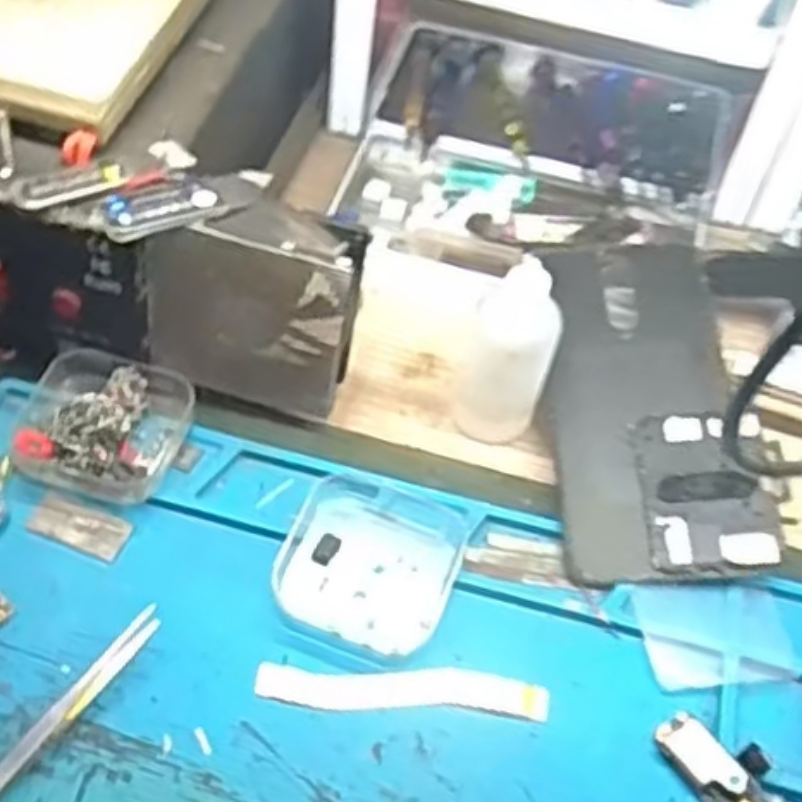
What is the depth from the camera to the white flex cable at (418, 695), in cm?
37.9
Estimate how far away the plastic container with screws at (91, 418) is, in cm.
43.0
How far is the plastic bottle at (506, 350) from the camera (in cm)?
42.6
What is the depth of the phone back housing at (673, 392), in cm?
43.6
